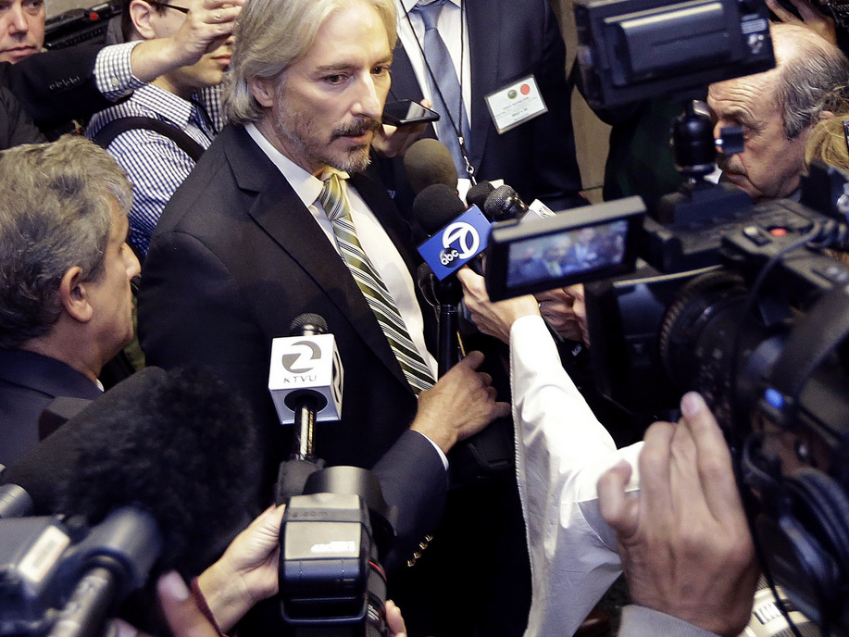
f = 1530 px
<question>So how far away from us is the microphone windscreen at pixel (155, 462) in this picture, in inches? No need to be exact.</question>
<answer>35 inches.</answer>
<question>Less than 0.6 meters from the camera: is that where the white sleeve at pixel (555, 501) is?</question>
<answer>No.</answer>
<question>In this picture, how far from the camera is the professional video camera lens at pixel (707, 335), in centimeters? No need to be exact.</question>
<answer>100 centimeters.</answer>
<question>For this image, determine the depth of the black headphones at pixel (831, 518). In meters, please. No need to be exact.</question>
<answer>0.86 meters.</answer>
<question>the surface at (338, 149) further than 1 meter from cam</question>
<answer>Yes.</answer>
